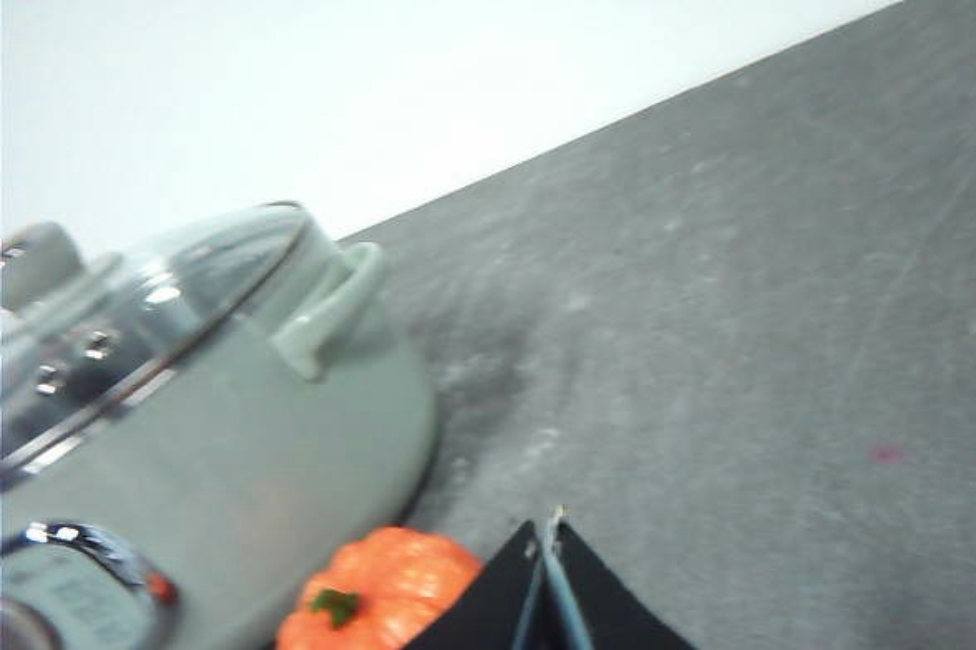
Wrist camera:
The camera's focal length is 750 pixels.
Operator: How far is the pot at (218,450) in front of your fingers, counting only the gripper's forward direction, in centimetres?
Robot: 15.2 centimetres
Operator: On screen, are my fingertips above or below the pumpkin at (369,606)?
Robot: above
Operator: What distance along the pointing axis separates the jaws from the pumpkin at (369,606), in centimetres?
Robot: 10.2 centimetres
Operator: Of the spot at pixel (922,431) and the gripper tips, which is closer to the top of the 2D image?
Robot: the spot at pixel (922,431)
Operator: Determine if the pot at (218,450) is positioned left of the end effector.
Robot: yes
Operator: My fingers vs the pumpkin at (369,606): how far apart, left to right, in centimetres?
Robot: left 6.1 centimetres
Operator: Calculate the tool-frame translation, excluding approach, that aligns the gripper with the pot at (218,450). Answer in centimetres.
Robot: left 12.8 centimetres and down 5.4 centimetres
